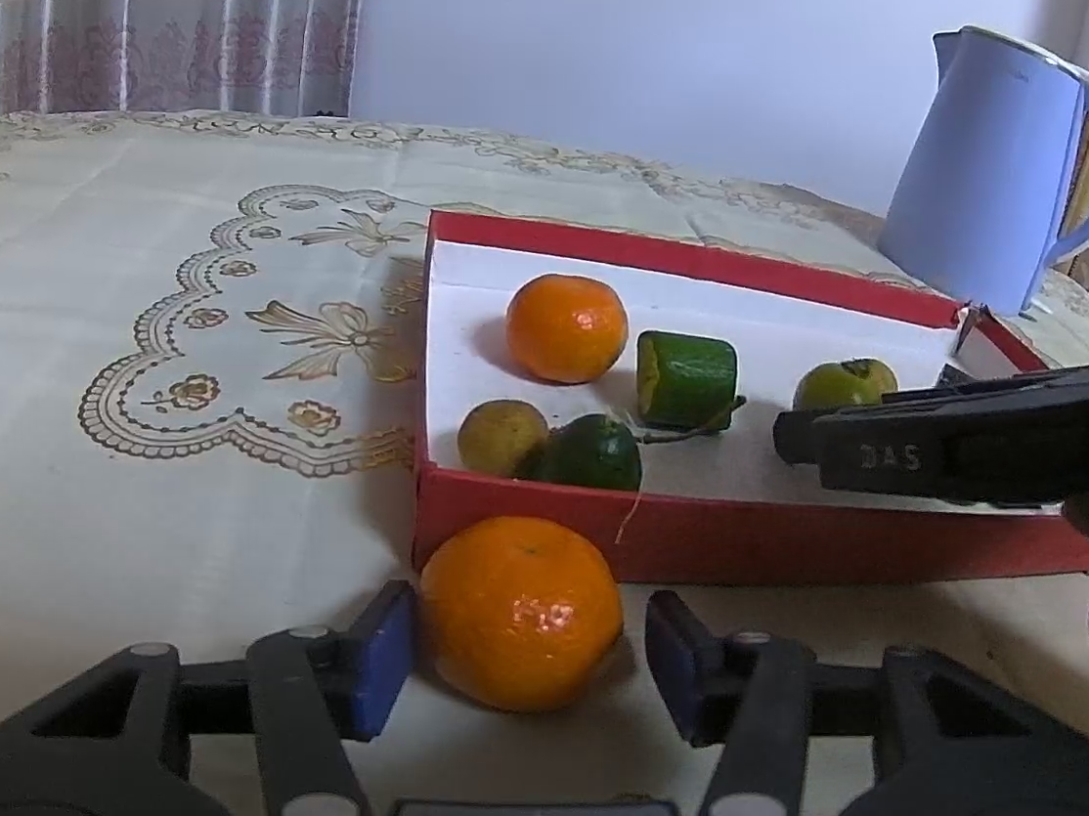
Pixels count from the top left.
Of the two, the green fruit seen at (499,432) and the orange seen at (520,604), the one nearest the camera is the orange.
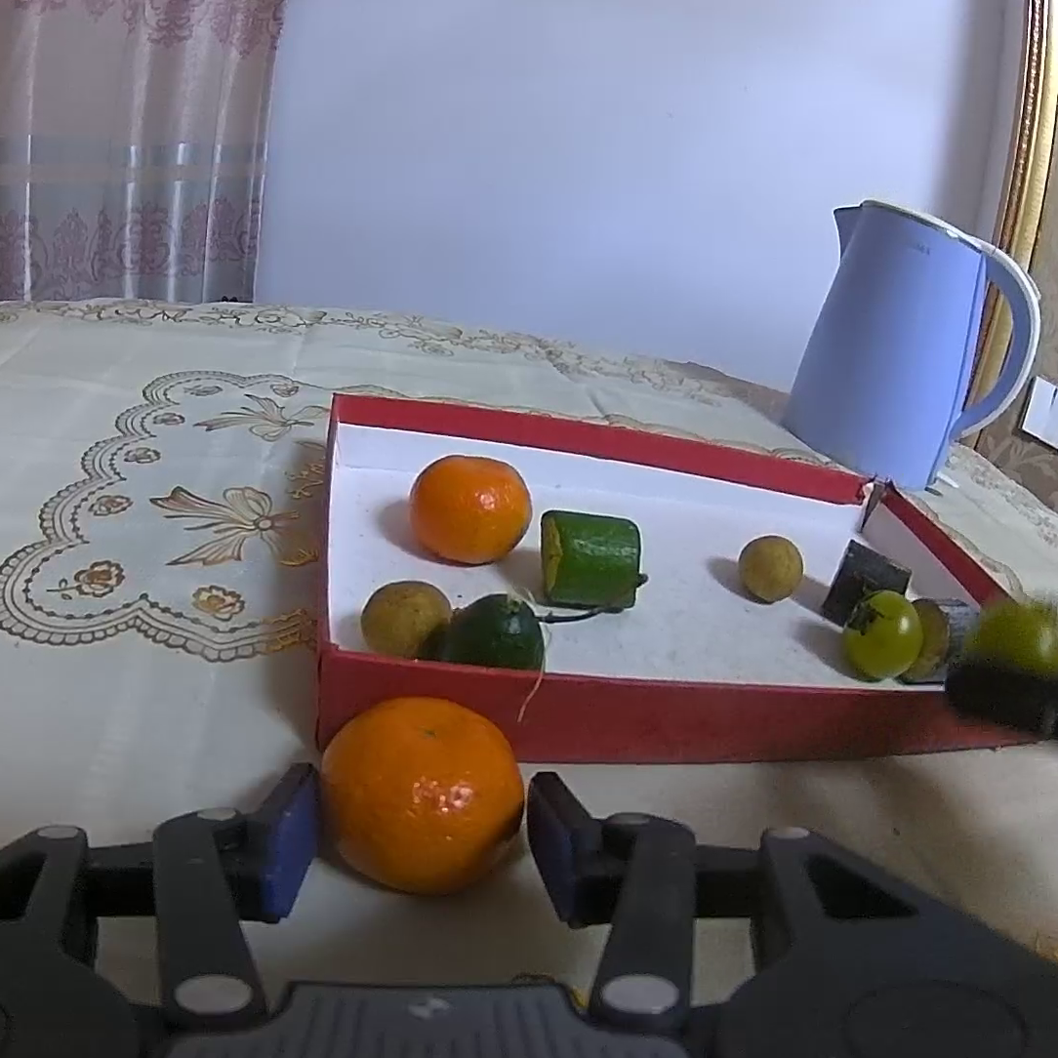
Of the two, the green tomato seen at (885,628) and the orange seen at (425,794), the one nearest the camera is the orange.
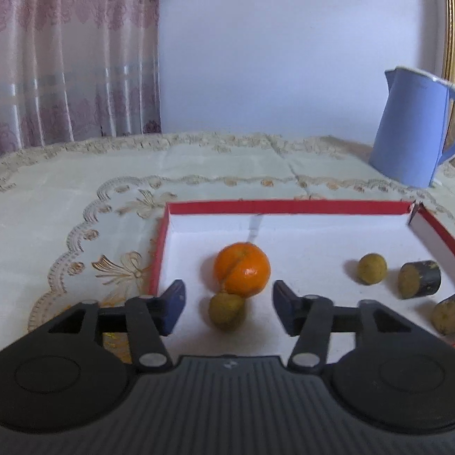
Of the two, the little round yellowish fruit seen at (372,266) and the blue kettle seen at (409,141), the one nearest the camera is the little round yellowish fruit.
